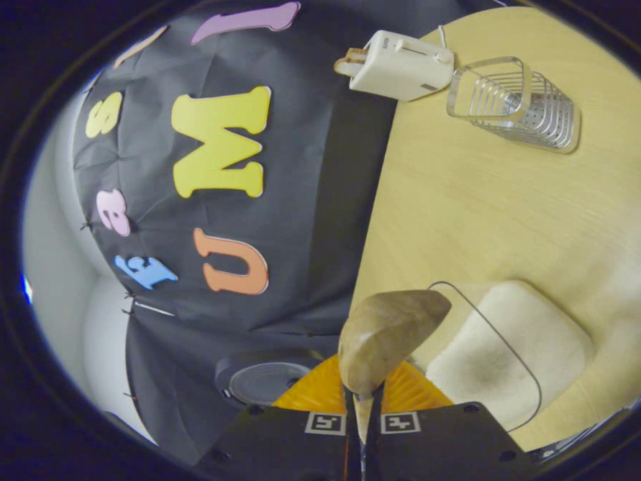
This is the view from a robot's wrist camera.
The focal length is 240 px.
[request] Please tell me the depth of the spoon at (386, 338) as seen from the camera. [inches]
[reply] About 3.3 in.
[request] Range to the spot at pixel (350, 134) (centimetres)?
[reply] About 58.9 cm.
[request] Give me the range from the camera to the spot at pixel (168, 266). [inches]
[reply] About 34.3 in.
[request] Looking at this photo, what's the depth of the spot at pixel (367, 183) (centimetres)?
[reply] About 69.2 cm.
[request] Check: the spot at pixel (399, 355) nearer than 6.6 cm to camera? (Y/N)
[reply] N.
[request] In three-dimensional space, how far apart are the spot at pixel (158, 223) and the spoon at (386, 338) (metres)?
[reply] About 0.932 m.
